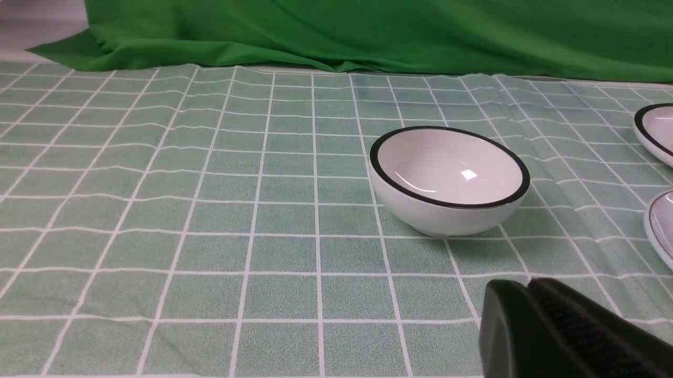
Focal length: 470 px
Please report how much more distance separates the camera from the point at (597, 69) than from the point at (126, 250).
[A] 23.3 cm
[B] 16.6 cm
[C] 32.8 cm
C

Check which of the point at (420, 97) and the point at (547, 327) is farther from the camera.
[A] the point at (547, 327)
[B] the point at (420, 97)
B

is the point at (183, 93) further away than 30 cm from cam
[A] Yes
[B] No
A

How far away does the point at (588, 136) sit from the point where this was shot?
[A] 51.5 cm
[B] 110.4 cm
A

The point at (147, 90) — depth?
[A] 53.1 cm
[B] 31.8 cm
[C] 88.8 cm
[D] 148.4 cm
A

